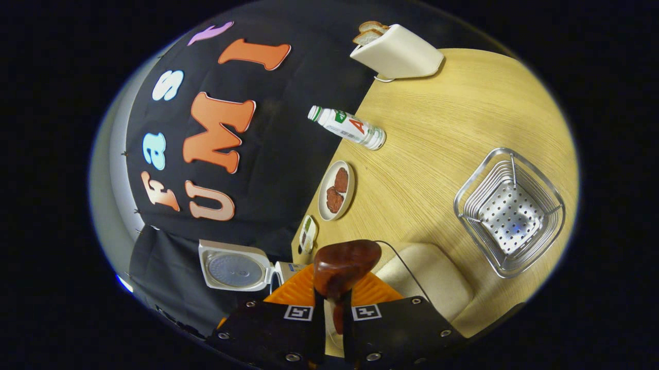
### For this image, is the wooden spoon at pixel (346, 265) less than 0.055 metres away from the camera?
No.

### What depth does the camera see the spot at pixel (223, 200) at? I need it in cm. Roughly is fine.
76 centimetres.

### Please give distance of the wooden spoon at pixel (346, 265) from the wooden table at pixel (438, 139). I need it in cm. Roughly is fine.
29 centimetres.

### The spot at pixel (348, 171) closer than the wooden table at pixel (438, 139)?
No.

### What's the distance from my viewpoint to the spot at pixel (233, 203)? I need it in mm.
791 millimetres.

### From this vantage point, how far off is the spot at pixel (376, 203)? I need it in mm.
369 millimetres.

